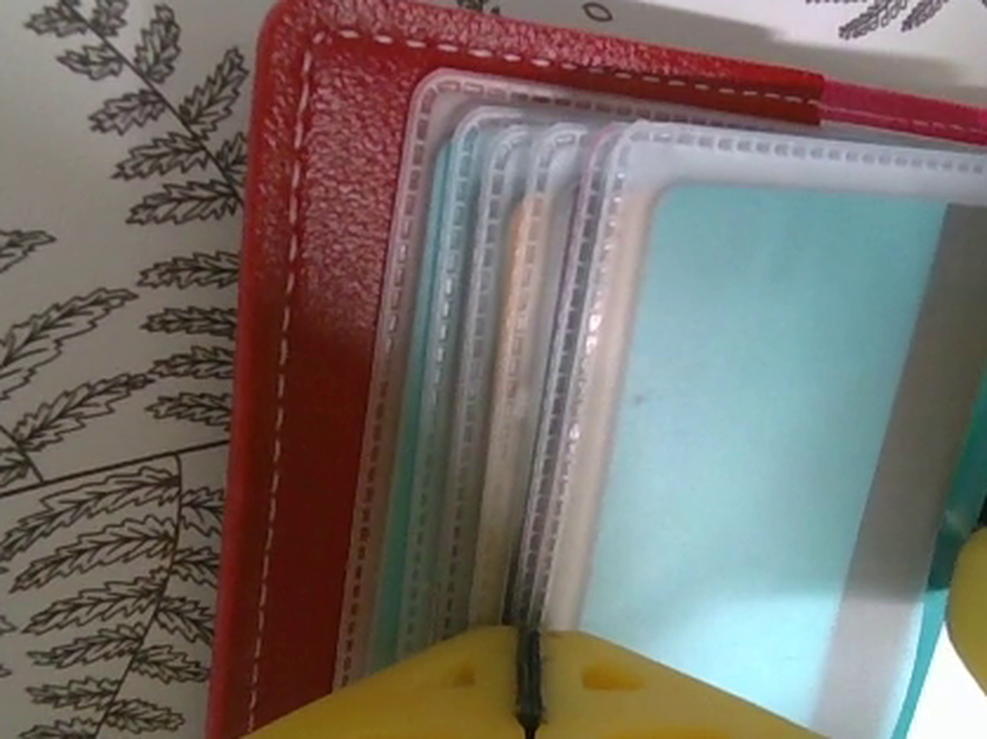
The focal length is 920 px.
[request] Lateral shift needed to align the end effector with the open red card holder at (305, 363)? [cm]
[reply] Around 1.9 cm to the left.
